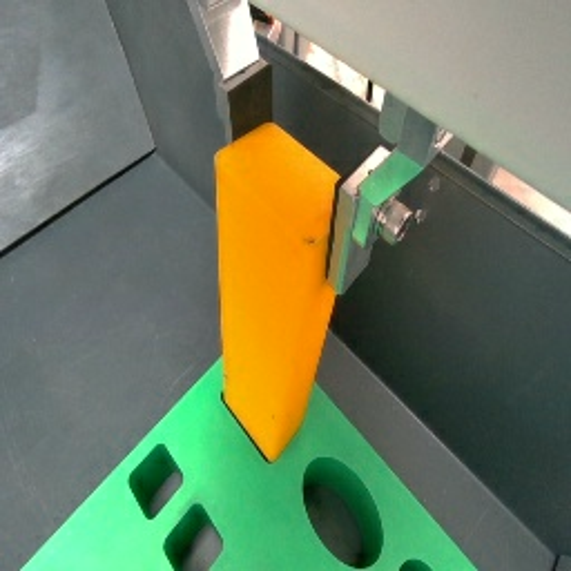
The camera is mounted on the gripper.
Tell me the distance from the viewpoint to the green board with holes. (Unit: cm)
21.5 centimeters
